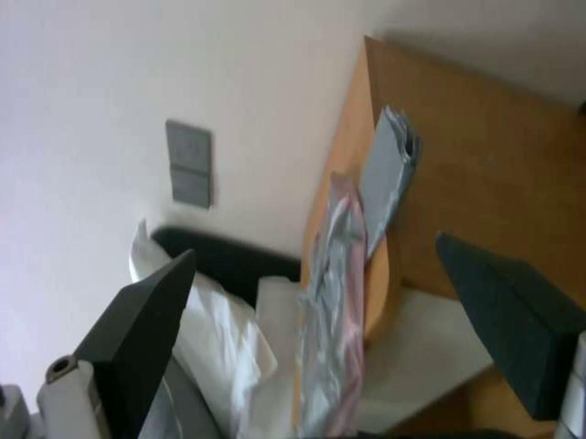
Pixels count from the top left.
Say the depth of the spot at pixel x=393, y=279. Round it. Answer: around 9 inches
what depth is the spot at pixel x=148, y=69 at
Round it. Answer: around 20 inches
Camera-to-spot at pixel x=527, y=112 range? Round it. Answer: around 17 inches
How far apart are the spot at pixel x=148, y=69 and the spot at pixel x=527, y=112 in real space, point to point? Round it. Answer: around 24 inches
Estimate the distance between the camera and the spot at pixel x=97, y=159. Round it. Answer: around 25 inches
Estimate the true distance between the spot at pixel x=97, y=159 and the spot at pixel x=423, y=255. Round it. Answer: around 27 inches
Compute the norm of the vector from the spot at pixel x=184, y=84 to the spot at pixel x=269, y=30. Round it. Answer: around 7 inches
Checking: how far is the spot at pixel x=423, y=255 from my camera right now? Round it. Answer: around 10 inches
